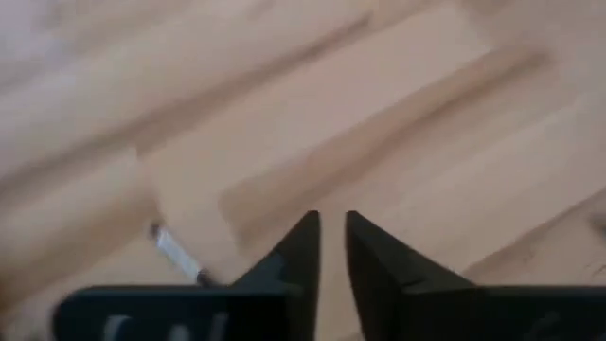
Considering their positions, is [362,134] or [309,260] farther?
[362,134]

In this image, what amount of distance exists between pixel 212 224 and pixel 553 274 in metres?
0.179

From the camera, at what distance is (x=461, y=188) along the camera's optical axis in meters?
0.164

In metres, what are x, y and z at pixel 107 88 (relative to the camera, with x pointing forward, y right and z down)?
(0.178, -0.116, -0.050)

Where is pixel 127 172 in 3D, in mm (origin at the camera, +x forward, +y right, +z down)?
(169, -99, 0)

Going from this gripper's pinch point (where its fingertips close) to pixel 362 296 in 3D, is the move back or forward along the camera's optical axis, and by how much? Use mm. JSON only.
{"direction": "back", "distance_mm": 24}

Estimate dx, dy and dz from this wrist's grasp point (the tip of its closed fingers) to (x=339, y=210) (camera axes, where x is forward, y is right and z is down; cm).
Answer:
(5.4, 0.8, 0.1)

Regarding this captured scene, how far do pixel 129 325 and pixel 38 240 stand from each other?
0.180m

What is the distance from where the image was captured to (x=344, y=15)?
0.183 m

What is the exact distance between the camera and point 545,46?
0.582 ft

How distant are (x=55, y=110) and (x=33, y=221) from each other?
64 millimetres

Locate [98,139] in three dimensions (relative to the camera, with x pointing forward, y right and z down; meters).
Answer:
(0.172, -0.118, -0.019)

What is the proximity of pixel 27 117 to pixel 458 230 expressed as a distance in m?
0.249

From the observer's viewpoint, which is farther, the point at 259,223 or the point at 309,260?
the point at 259,223

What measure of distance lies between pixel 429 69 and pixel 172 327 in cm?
18.3

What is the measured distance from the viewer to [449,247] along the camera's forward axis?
159 millimetres

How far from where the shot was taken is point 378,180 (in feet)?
0.544

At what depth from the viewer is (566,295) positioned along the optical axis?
3.5cm

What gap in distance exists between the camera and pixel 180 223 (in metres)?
0.164

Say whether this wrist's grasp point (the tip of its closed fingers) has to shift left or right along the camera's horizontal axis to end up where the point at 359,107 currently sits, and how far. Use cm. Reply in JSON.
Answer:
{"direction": "right", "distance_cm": 2.0}

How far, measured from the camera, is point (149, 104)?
0.175m

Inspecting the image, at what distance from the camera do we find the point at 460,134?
16.9cm

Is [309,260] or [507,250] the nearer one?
[309,260]

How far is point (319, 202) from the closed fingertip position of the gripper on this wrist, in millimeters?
55

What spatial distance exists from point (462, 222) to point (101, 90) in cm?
21.6
